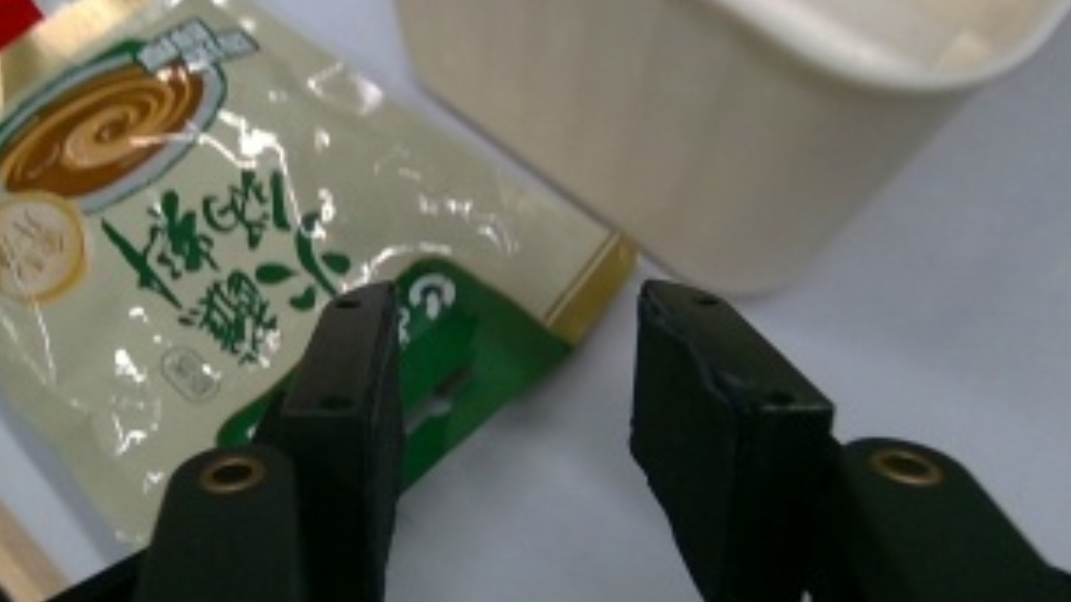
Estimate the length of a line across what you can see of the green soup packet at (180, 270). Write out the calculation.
Actual size ≈ 13.0 cm
Edge pixels: (21, 416), (377, 90)
Size in pixels = √((377 - 21)² + (416 - 90)²) = 483 px
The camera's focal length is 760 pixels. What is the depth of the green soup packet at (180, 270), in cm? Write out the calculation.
Depth = focal length × actual size / size in pixels = 760 × 13.0 / 483 = 20.5 cm
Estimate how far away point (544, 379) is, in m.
0.187
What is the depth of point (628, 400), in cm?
18.4
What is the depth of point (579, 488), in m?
0.174
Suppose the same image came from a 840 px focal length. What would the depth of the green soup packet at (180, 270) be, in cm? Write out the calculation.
Depth = focal length × actual size / size in pixels = 840 × 13.0 / 483 = 22.6 cm
